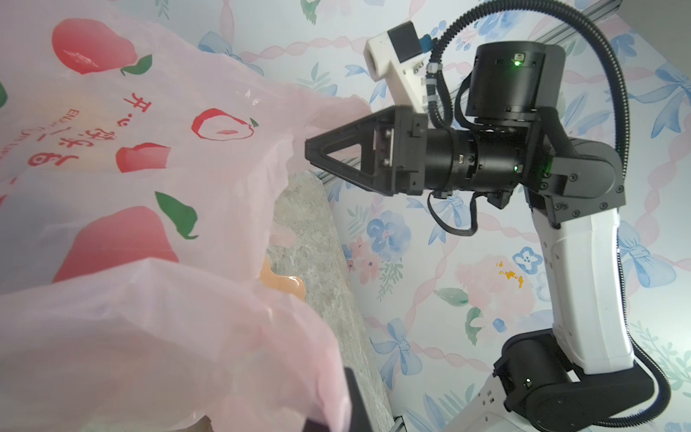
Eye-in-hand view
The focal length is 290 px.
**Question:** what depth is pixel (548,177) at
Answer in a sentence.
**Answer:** Pixel (548,177) appears at a camera distance of 25.7cm.

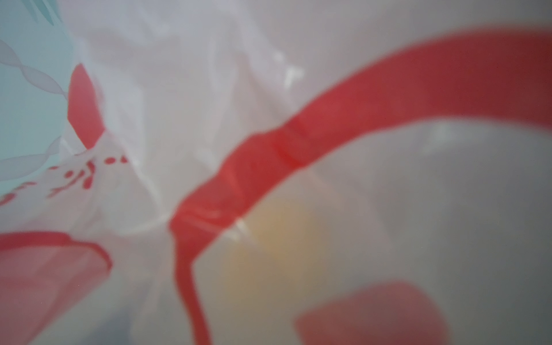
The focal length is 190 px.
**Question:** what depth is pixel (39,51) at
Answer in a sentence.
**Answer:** Pixel (39,51) appears at a camera distance of 33.7cm.

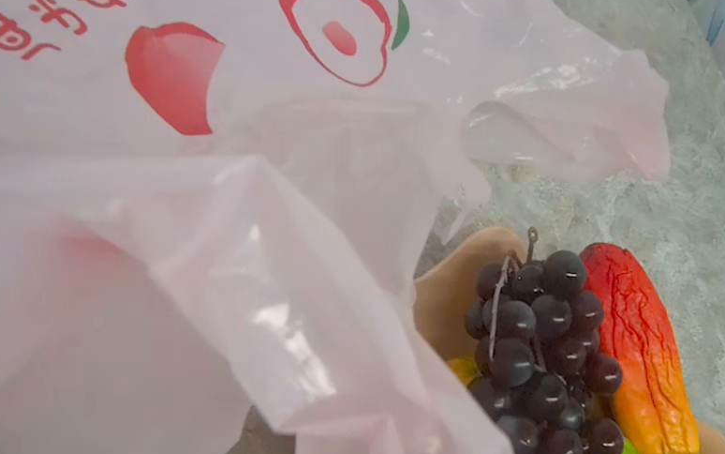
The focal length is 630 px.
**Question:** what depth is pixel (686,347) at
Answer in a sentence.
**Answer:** Pixel (686,347) appears at a camera distance of 45.5cm.

